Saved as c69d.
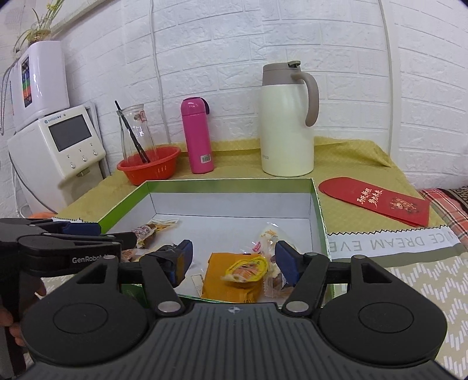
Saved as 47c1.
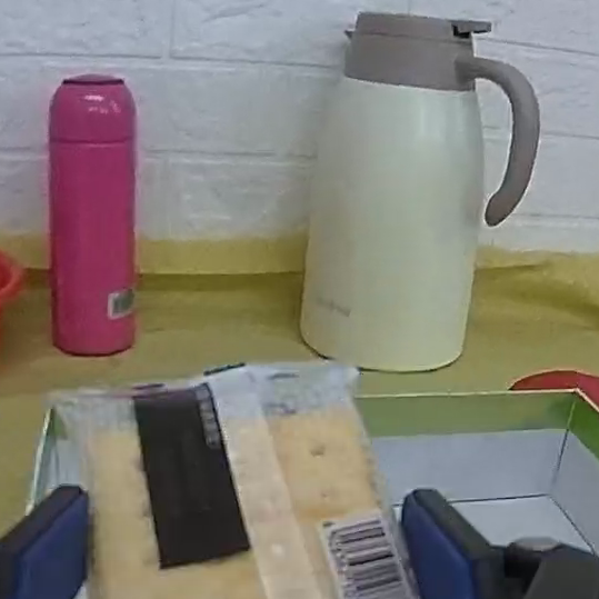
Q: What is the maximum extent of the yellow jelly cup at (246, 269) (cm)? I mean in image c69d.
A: About 4.3cm, I think.
